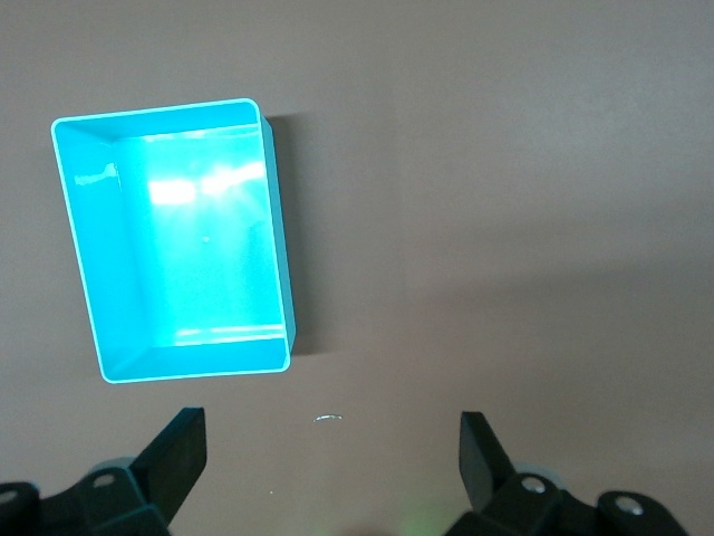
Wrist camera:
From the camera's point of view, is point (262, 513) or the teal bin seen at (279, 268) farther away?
point (262, 513)
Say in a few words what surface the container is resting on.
On a plain greyish-brown surface
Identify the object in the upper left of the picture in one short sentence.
It is an empty, bright blue rectangular plastic bin.
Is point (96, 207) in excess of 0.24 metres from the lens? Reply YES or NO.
YES
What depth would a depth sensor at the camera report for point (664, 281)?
approximately 0.596 metres
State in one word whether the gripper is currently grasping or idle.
Idle
